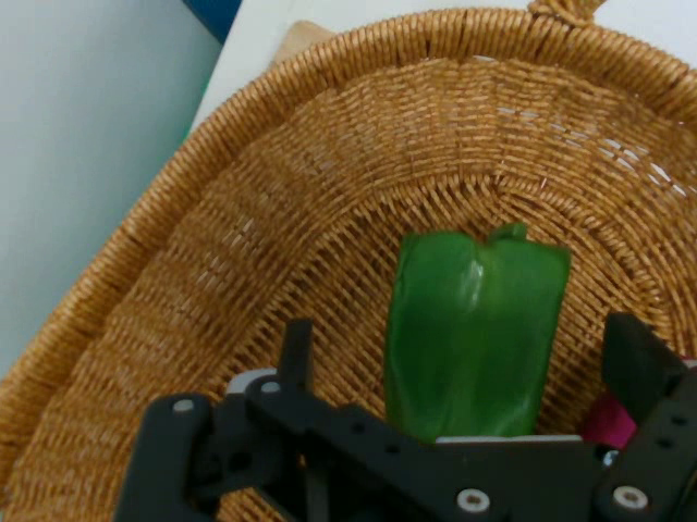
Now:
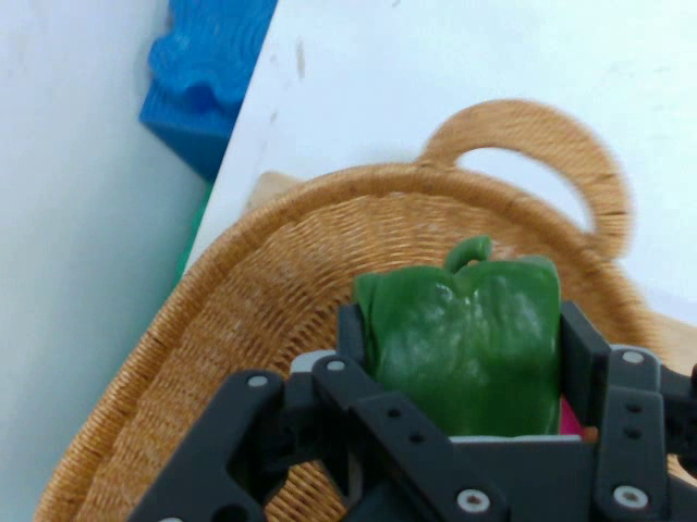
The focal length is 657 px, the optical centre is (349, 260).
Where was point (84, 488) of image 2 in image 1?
[29, 428]
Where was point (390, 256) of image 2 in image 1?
[461, 151]
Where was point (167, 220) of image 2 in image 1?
[170, 88]
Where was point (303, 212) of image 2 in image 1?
[349, 76]
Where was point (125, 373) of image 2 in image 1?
[87, 281]
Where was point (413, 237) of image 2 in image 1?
[497, 127]
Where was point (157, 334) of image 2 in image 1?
[134, 231]
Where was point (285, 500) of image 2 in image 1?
hidden
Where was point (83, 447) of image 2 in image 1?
[26, 377]
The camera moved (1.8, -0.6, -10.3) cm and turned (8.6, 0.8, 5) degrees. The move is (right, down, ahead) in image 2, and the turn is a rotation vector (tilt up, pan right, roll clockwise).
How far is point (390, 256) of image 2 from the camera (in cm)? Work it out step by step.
Match in image 1: (461, 151)
Lens distortion: small
Corrected for the turn = (461, 151) rotated by (-8.6, -0.8, -5) degrees = (445, 242)
Disparity in x = 445 - 390 = 55 px
Pixels from centre = 445 - 349 = 96 px
Depth = (focal length * move right - pixels from centre * move ahead) / disparity = (657 * 1.8 - 96 * (-10.3)) / 55 = (1182.6 - (-988.8)) / 55 = 2171.4 / 55 = 39.5 cm
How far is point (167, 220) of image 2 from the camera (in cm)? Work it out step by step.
Match in image 1: (170, 88)
Lens distortion: small
Corrected for the turn = (170, 88) rotated by (-8.6, -0.8, -5) degrees = (155, 206)
Disparity in y = 206 - 220 = -14 px
Pixels from centre = 206 - 260 = -54 px
Depth = (focal length * move down - pixels from centre * move ahead) / disparity = (657 * (-0.6) - (-54) * (-10.3)) / (-14) = (-394.2 - 556.2) / (-14) = -950.4 / (-14) = 67.9 cm
